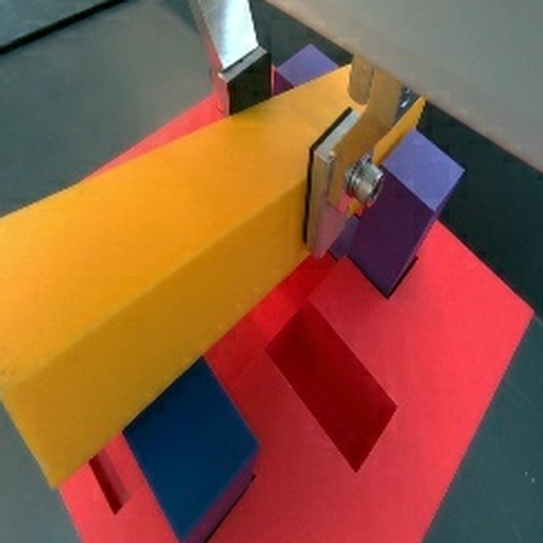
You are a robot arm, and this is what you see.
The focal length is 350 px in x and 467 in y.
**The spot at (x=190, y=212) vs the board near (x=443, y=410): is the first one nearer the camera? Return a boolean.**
True

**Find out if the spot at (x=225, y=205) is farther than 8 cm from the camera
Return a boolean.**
True

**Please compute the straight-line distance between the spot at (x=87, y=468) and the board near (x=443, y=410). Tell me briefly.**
Looks like 16.7 cm.

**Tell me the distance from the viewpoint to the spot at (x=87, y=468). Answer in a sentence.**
It's about 14.7 cm away.

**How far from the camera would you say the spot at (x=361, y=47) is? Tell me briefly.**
About 6.7 cm from the camera.

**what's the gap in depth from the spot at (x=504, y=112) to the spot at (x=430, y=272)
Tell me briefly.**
Close to 15.4 cm.

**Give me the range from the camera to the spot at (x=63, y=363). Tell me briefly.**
6.9 cm.

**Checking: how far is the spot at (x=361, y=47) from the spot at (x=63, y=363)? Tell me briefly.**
7.6 cm

